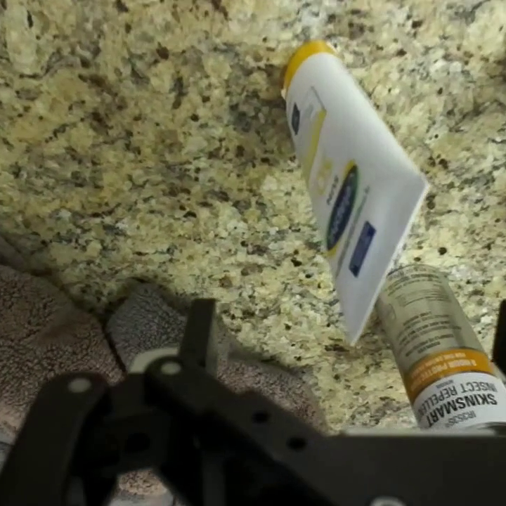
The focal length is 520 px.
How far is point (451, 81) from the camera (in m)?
0.275
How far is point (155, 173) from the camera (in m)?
0.293
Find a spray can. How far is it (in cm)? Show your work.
Pixel: (438, 351)
Opposite edges: (400, 373), (477, 339)
Span in the image = sqrt((477 - 400)^2 + (373 - 339)^2) = 84 px
True span ≈ 4.9 cm
Depth = focal length * true span / span in the image = 520 * 4.9 / 84 = 30.3 cm
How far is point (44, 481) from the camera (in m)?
0.082
